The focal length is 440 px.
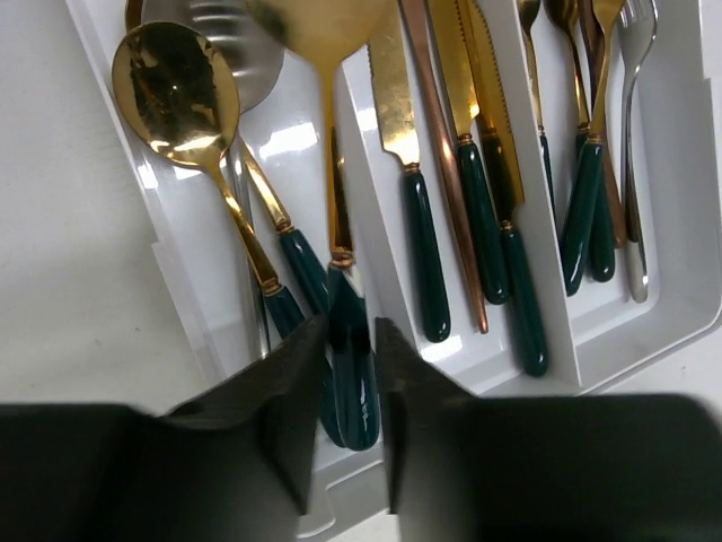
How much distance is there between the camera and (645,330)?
0.258m

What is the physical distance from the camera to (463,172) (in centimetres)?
21.0

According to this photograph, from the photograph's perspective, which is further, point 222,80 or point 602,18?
point 602,18

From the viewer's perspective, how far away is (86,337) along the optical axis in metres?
0.174

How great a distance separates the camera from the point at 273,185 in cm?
18.5

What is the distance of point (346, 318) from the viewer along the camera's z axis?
0.144m

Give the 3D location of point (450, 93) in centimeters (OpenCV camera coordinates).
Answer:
(4.0, -8.5, 20.3)

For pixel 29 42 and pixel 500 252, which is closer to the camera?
pixel 29 42

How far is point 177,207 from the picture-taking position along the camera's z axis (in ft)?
0.573

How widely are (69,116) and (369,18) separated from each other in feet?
0.410

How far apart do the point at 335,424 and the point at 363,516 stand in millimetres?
51

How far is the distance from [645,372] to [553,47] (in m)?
0.211

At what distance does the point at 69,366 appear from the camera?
0.570ft

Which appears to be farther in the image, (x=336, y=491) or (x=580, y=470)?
(x=336, y=491)

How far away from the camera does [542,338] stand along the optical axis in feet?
0.759

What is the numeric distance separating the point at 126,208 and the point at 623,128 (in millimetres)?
253

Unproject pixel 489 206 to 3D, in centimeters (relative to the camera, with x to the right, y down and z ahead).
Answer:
(6.0, -3.4, 21.3)

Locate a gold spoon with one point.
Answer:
(331, 169)
